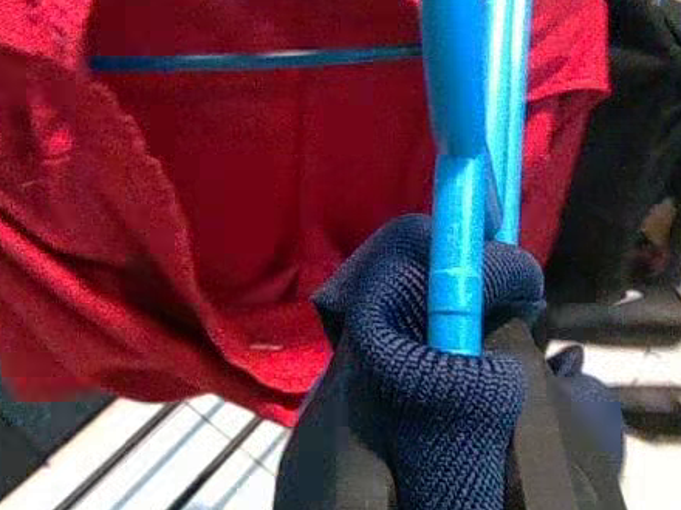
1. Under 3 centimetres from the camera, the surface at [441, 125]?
No.
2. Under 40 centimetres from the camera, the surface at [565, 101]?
Yes.
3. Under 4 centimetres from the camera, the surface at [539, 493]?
No.
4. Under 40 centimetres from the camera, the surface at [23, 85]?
Yes.
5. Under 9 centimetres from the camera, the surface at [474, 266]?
Yes.
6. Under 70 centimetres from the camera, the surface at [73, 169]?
Yes.
